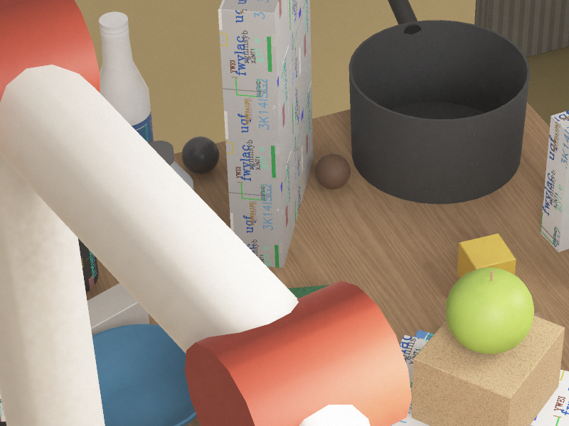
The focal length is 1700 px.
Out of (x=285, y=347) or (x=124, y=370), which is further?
(x=124, y=370)

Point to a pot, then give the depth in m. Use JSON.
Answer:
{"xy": [437, 89], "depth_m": 2.005}

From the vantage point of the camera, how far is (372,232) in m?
1.835

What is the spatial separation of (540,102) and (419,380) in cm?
185.6

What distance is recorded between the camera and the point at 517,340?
145.6 centimetres

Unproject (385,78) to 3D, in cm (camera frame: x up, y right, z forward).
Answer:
(15.7, 11.8, 197.7)

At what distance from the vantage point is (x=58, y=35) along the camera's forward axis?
3.426 feet

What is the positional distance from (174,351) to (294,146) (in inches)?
10.74

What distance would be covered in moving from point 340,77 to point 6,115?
2.354 meters

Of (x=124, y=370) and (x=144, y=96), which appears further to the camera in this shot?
(x=144, y=96)

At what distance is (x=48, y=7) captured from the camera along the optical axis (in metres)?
1.048

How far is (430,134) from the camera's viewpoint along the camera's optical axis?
71.25 inches

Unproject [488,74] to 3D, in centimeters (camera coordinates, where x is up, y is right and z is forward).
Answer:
(16.1, 23.7, 196.3)

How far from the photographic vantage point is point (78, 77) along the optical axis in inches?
41.35

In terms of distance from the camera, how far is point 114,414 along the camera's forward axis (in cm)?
162.5

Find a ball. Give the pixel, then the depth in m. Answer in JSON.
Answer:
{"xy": [200, 155], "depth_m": 1.895}

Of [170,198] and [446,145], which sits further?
[446,145]

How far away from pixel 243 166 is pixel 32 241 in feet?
2.015

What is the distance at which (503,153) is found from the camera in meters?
1.858
